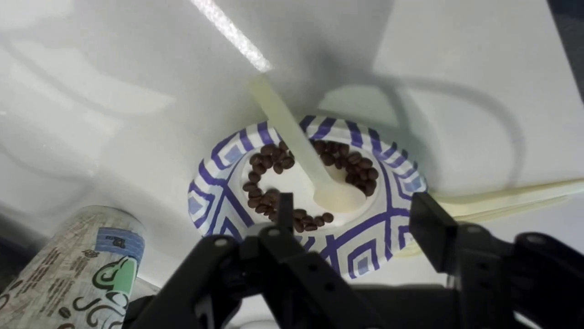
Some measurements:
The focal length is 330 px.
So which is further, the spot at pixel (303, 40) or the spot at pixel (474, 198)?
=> the spot at pixel (474, 198)
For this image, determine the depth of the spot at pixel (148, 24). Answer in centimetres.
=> 17.0 cm
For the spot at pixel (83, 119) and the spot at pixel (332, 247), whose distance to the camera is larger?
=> the spot at pixel (332, 247)
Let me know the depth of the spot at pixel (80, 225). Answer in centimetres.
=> 24.3 cm
